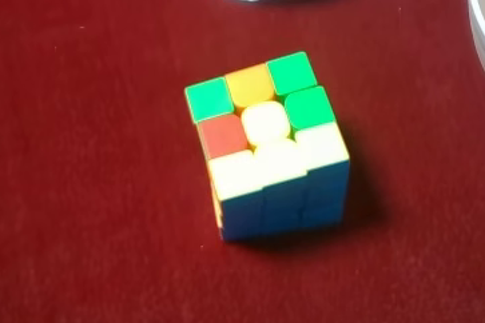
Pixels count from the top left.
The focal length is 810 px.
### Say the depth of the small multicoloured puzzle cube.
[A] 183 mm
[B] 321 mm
B

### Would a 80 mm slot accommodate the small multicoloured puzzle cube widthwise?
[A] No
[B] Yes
B

